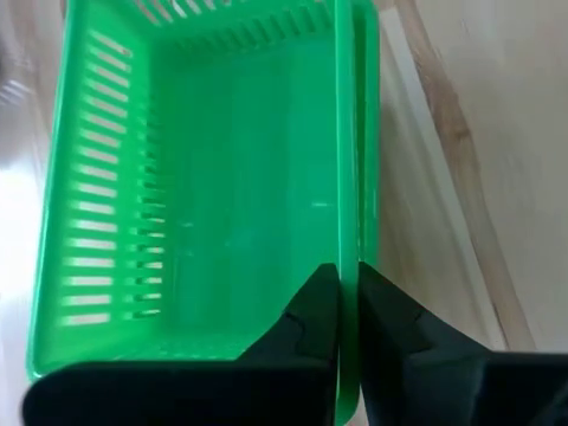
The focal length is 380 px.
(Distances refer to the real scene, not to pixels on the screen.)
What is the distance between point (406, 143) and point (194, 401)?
18.8 cm

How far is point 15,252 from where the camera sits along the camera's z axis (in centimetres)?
27.6

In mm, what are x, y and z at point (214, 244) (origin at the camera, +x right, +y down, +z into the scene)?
(-31, 14, 175)

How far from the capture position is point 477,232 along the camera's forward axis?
0.185 meters

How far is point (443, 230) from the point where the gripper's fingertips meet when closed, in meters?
0.104

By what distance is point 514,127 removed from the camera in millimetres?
184

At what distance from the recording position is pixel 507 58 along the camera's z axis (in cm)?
18.8

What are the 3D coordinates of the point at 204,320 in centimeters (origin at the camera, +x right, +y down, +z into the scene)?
(-3.5, 4.7, 17.1)

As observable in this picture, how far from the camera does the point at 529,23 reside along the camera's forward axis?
18.6 centimetres

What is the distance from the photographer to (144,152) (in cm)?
18.2

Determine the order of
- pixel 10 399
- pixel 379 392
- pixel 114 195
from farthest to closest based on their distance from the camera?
pixel 10 399, pixel 114 195, pixel 379 392

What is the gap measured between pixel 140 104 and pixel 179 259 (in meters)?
0.074

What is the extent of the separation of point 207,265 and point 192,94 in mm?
84

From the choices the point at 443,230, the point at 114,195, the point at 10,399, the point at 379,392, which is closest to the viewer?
the point at 379,392

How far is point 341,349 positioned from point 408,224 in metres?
0.123

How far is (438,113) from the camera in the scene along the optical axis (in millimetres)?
196

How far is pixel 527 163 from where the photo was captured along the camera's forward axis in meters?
0.181

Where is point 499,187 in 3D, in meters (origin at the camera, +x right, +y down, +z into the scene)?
(0.108, -0.013, 0.184)

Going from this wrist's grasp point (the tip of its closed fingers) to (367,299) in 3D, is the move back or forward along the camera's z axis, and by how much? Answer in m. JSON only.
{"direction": "back", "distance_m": 0.029}

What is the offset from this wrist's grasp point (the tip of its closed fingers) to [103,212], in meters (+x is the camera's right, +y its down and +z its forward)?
(-0.092, -0.020, 0.055)

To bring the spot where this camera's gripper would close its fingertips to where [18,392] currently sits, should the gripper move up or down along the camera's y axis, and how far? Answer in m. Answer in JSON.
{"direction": "down", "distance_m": 0.100}

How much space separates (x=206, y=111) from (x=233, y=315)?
0.317 feet

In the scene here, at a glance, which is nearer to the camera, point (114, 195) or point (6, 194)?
point (114, 195)

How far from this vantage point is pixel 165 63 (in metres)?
0.191

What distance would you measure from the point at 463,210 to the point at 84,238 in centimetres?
17.3

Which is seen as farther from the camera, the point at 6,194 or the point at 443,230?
the point at 6,194
